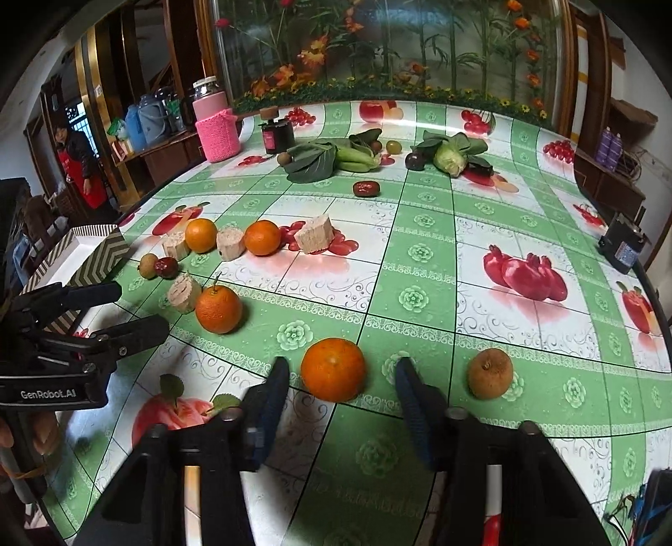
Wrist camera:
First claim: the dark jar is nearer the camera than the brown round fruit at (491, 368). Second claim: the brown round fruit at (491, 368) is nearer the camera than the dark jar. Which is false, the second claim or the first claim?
the first claim
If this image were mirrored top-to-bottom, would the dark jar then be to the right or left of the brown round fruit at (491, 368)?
left
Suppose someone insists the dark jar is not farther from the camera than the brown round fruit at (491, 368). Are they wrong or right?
wrong
